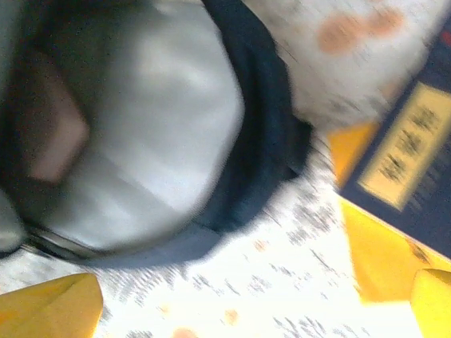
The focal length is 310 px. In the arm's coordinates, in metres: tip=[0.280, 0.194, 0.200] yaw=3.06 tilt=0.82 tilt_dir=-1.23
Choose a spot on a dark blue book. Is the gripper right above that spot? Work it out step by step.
Dark blue book: pixel (450, 119)
Going straight down, the gripper lands at: (345, 268)
Offset right in the picture ≈ 0.089 m
Offset up in the picture ≈ 0.103 m
Picture right, in the arm's axes = (cos(yaw), sin(yaw)) = (cos(3.06), sin(3.06)) = (-0.997, 0.082)
Picture up, in the arm's axes = (-sin(yaw), cos(yaw)) = (-0.082, -0.997)
Move = offset right * picture right + offset up * picture up = 0.089 * (-0.997, 0.082) + 0.103 * (-0.082, -0.997) = (-0.097, -0.095) m
New position = tip + move = (0.280, 0.194) + (-0.097, -0.095) = (0.183, 0.099) m
Length of the move = sqrt((-0.097)^2 + (-0.095)^2) = 0.136 m
Lined up (within 0.02 m)? 0.136 >= 0.02, so no
